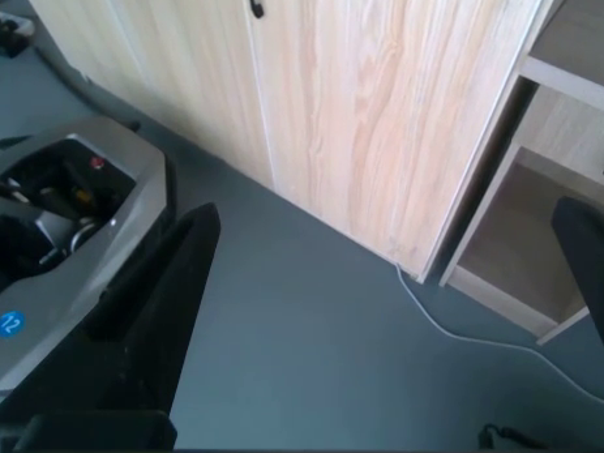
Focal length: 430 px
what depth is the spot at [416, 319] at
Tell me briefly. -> About 1059 mm.
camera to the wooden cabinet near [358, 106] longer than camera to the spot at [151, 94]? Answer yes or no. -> No
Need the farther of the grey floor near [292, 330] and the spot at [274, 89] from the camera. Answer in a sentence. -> That would be the grey floor near [292, 330].
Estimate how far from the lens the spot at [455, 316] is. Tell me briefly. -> Approximately 1059 mm.
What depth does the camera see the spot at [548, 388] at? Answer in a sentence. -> I'd estimate 968 mm.
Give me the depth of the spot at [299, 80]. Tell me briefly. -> Somewhere near 775 mm.
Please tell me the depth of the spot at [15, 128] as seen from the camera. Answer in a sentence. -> It's roughly 1356 mm from the lens.
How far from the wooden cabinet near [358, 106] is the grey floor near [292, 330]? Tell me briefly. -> Estimated: 566 mm.
